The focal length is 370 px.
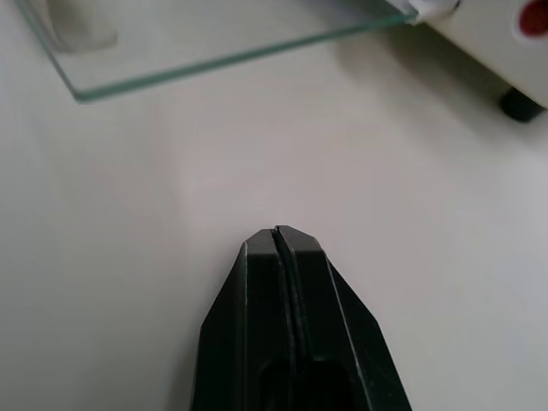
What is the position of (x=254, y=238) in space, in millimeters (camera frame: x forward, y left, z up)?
(84, 5, -7)

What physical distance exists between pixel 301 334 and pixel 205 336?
1.6 cm

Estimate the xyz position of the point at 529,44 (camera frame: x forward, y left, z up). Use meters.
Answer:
(0.126, -0.084, 0.053)

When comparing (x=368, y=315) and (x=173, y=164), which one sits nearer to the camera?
(x=368, y=315)

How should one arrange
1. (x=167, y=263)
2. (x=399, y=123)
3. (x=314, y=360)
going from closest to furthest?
(x=314, y=360)
(x=167, y=263)
(x=399, y=123)

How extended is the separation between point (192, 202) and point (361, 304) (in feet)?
0.182

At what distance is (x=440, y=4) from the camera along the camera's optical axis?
13.4 cm

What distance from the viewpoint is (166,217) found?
0.100 meters

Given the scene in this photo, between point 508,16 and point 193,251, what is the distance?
0.126 m

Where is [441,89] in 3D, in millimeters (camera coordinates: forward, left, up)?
(163, -72, 50)

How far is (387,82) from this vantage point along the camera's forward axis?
0.517 feet

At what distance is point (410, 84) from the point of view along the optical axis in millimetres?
160

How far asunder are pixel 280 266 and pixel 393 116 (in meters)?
0.101

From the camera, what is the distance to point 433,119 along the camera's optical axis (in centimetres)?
15.3

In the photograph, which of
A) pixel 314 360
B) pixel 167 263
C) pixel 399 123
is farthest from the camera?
pixel 399 123

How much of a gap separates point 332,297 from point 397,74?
126 millimetres

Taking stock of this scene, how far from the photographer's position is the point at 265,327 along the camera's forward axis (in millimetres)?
61

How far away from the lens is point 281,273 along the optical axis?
0.071m

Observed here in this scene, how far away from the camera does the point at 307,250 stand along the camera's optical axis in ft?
0.249

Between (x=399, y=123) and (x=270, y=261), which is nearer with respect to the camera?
(x=270, y=261)

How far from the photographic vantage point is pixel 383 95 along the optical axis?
15.3cm

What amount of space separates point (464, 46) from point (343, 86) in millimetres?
46
